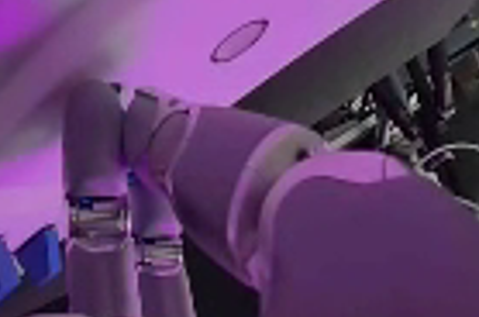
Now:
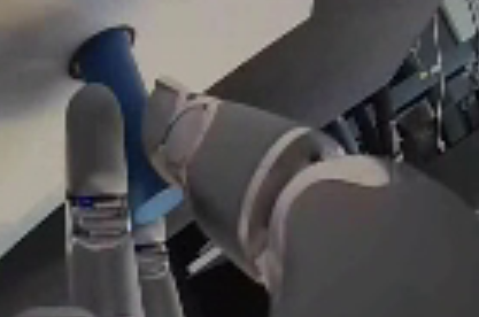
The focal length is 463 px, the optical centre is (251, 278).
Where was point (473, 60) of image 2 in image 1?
out of view
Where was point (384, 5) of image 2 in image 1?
out of view
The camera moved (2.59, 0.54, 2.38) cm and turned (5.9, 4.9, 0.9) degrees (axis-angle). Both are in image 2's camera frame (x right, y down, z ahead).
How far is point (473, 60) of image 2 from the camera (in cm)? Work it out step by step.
Same point in image 1: out of view, so can't triangulate
Depth ≈ 135.2 cm
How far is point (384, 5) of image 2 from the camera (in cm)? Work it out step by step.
Same point in image 1: out of view, so can't triangulate
Depth ≈ 29.3 cm
